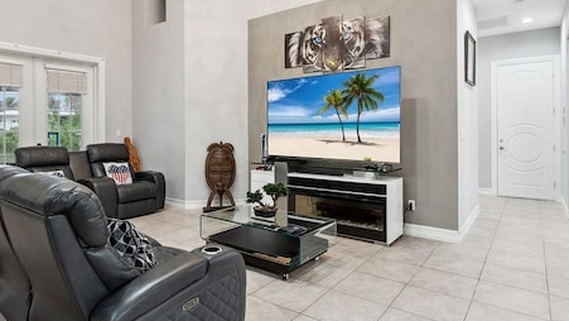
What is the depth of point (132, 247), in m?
1.59
